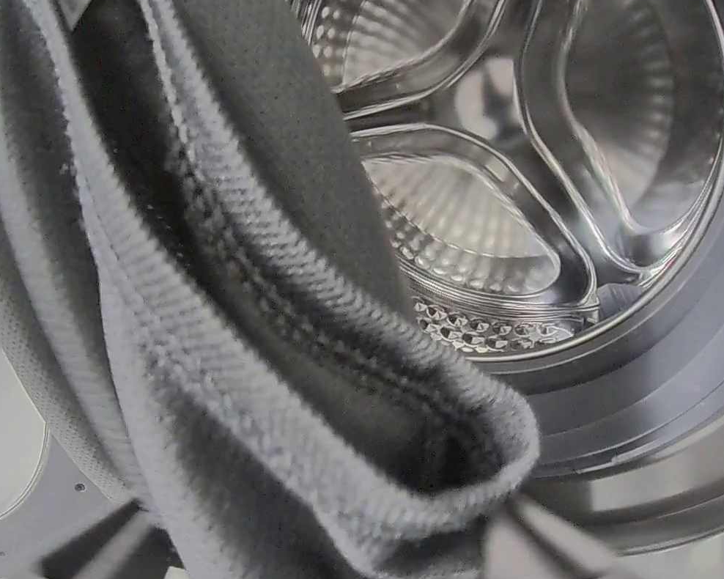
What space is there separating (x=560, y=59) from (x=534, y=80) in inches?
1.29

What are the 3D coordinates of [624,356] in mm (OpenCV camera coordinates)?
(138, 36, 181)

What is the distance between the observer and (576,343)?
21.8cm

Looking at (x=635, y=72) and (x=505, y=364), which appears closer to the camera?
(x=505, y=364)

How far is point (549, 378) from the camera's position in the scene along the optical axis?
0.712 ft

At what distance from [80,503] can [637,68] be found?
637 millimetres

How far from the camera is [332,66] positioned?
0.43 metres

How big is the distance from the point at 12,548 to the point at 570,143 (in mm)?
660

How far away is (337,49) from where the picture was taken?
42.0 cm

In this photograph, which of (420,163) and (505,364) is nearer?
(505,364)

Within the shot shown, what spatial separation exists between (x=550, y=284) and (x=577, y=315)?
0.05 metres

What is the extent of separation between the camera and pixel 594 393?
0.17 m

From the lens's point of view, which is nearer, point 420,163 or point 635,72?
point 635,72

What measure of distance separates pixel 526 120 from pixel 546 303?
0.718 feet

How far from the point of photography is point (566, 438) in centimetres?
15.7

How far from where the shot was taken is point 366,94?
425 mm

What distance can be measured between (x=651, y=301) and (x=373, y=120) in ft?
1.17

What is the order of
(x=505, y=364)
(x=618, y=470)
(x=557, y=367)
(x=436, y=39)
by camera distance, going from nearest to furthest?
(x=618, y=470)
(x=557, y=367)
(x=505, y=364)
(x=436, y=39)

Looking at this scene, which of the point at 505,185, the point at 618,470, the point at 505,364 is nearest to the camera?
the point at 618,470

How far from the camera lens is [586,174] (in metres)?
0.35

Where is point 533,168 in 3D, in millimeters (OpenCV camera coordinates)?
(181, -124, 375)

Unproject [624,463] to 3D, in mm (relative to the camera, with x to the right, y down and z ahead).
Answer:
(115, 76, 142)

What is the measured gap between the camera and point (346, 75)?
0.43 m
